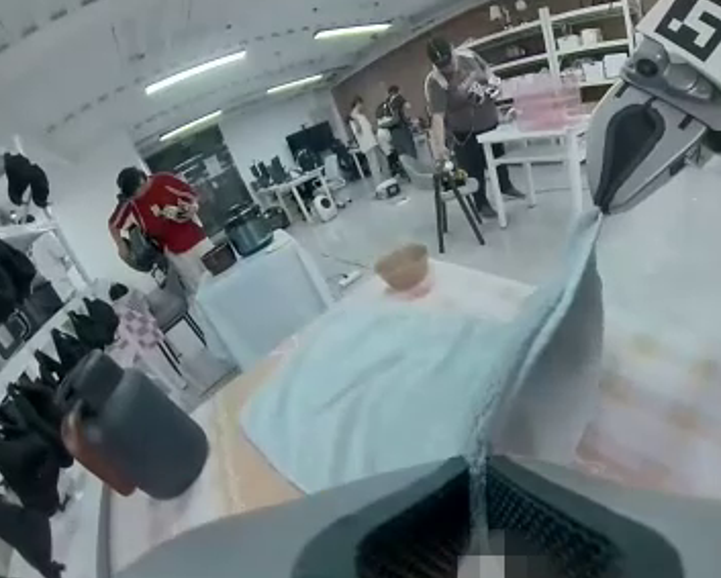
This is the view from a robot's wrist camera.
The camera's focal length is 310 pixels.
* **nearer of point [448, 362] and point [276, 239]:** Point [448, 362]
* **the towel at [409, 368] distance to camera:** 0.41 m
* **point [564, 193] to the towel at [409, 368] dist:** 3.01 m
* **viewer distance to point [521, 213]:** 2.49 m
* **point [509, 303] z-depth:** 0.42 m
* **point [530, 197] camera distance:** 2.53 m
